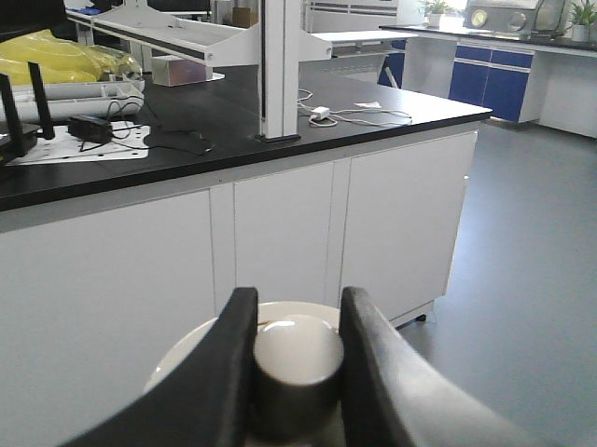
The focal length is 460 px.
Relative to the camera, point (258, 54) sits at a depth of 41.6in.
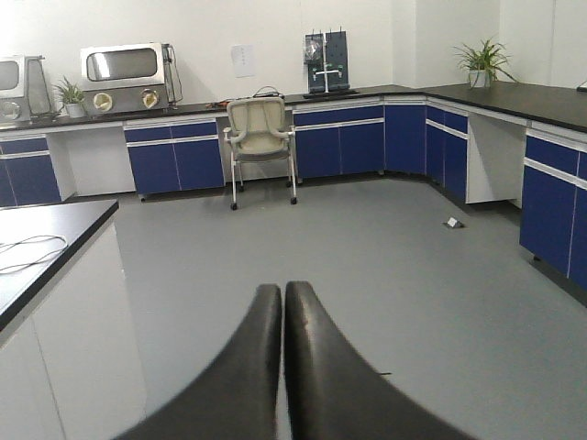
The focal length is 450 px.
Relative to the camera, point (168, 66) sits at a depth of 165.4in.
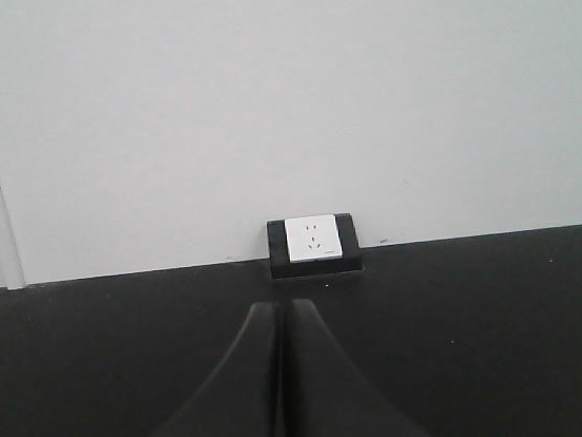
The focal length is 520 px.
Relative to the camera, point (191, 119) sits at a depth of 32.0in.
